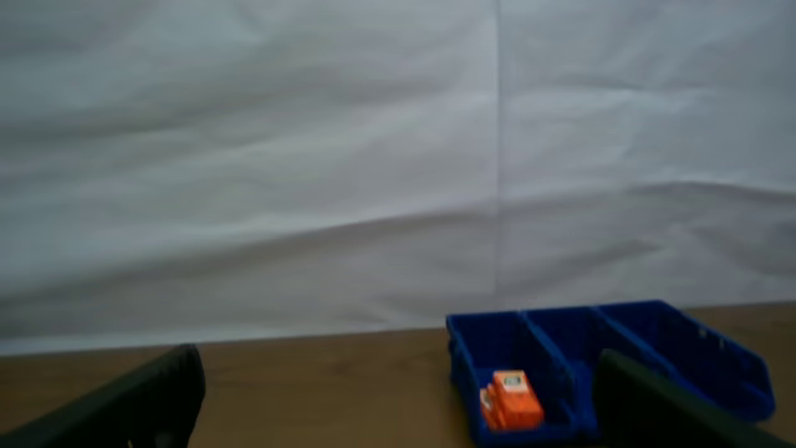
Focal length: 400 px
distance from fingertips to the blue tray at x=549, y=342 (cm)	39.9
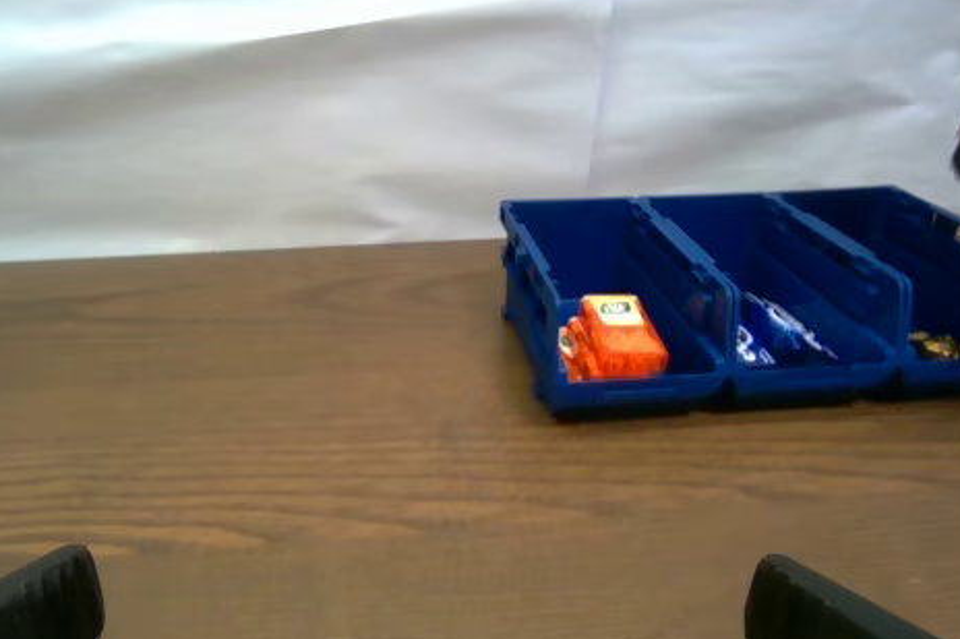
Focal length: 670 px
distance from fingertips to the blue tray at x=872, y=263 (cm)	39.3
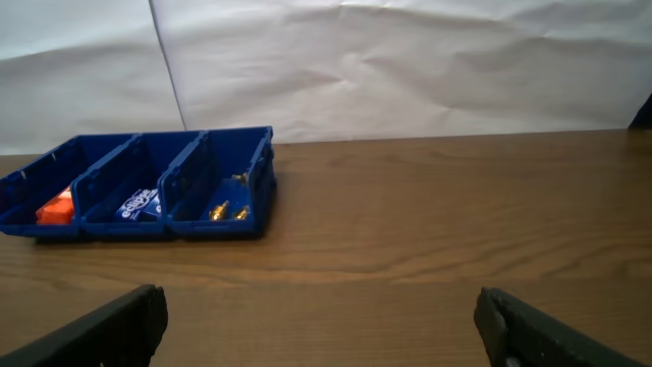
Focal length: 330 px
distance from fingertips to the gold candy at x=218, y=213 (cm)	33.1
